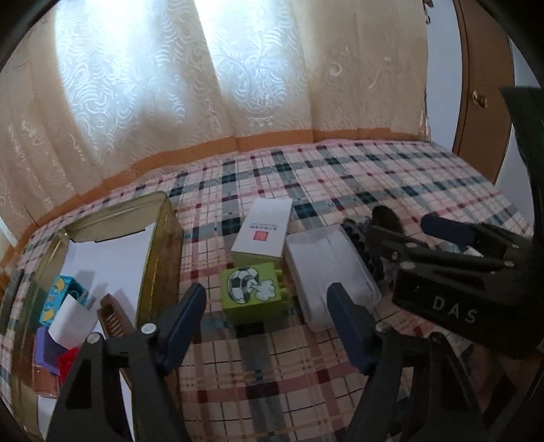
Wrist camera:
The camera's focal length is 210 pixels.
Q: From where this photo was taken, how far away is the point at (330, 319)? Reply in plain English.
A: The point at (330, 319) is at a depth of 12.5 centimetres.
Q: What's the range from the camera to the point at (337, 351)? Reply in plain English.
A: The range from the camera to the point at (337, 351) is 12.1 centimetres.
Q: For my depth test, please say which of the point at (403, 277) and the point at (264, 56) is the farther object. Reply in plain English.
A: Of the two, the point at (403, 277) and the point at (264, 56), the farther is the point at (264, 56).
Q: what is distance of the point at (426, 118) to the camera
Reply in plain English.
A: From the viewpoint of this photo, the point at (426, 118) is 39.3 centimetres away.
